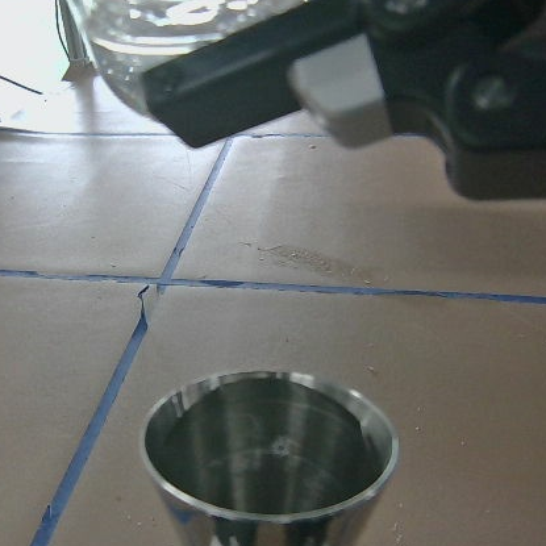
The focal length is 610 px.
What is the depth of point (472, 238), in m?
0.61
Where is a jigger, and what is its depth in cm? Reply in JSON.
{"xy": [270, 465], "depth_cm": 17.2}
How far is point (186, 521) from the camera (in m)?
0.14
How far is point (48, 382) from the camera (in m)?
0.47
